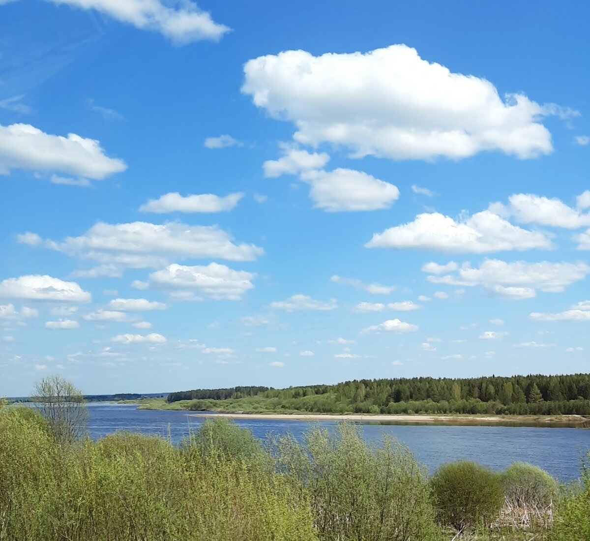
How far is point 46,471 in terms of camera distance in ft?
51.0

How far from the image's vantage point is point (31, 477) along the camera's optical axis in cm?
1555

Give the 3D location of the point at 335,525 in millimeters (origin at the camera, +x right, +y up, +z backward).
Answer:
(1074, -6763, -17859)

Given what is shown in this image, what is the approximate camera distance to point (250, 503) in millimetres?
13727

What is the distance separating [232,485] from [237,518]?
174 cm

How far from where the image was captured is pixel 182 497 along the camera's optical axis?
13805 millimetres

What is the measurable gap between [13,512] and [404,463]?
1008 cm

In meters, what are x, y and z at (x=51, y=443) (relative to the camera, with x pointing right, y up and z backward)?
(-6.50, -4.62, -17.98)

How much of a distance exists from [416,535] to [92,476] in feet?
29.1

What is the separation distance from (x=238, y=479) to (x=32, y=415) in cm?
2669

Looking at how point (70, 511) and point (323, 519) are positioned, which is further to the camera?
point (323, 519)

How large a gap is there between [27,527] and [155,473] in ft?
8.63

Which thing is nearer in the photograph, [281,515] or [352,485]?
[281,515]

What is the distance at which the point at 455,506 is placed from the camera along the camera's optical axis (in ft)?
86.4

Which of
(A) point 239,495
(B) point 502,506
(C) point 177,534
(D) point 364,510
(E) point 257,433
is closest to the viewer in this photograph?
(C) point 177,534

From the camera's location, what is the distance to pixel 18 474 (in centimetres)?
1560

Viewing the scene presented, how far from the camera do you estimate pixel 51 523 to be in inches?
517

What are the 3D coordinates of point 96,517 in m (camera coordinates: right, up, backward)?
(-3.87, -4.80, -13.12)

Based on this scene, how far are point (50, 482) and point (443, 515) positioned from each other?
1701cm

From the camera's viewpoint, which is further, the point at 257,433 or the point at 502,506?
the point at 257,433

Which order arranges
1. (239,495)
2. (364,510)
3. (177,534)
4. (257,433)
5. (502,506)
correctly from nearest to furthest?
1. (177,534)
2. (239,495)
3. (364,510)
4. (502,506)
5. (257,433)

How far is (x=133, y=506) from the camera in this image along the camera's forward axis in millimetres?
12797

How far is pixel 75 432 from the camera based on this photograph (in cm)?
4925
